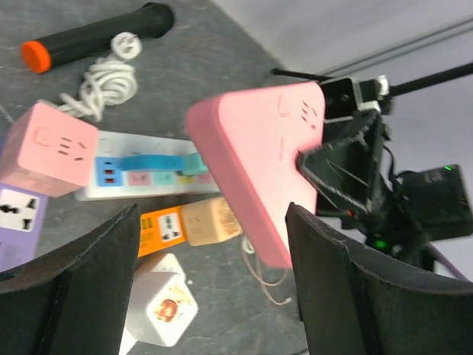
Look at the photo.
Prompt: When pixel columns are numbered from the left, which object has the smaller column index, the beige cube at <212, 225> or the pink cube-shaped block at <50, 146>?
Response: the pink cube-shaped block

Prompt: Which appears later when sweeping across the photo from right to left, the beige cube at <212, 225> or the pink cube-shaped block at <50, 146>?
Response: the pink cube-shaped block

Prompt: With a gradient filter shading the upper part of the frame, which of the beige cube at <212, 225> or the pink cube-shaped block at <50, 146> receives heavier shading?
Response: the pink cube-shaped block

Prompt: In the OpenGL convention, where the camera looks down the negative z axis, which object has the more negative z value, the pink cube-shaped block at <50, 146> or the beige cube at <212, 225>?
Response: the beige cube

